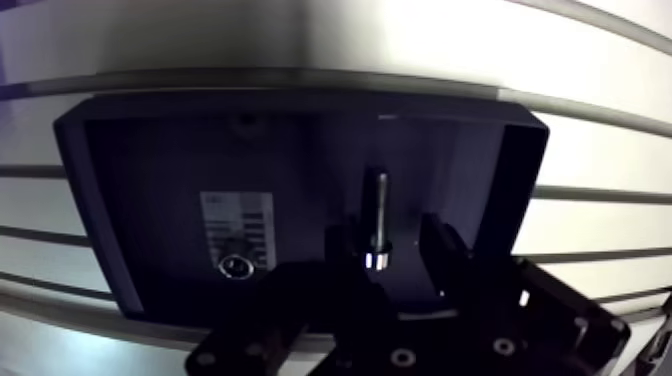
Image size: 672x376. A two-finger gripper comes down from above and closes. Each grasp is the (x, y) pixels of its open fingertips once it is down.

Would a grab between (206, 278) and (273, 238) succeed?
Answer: Yes

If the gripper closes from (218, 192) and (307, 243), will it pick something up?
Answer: No

